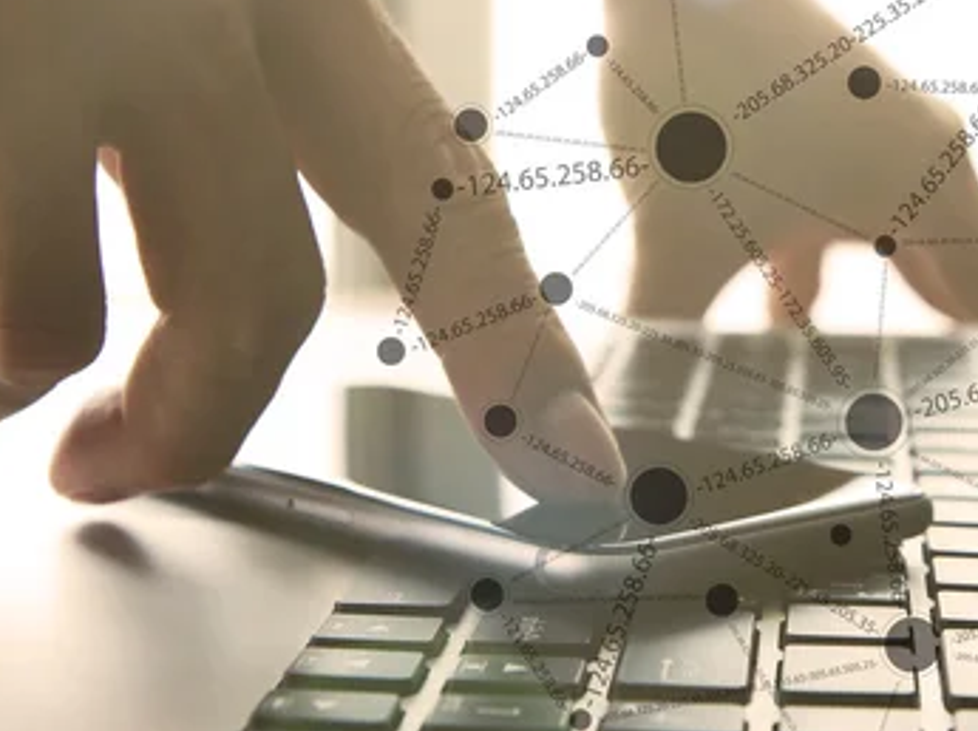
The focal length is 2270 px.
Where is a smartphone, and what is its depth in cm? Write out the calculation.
Location: (593, 539)
Opposite edges: (180, 494), (917, 534)
Size in pixels = √((917 - 180)² + (534 - 494)²) = 738 px
Actual size ≈ 9.8 cm
Depth = focal length · actual size / size in pixels = 2270 · 9.8 / 738 = 30.1 cm
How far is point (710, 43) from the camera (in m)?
0.332
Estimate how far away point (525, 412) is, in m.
0.314
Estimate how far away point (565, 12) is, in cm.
32.7
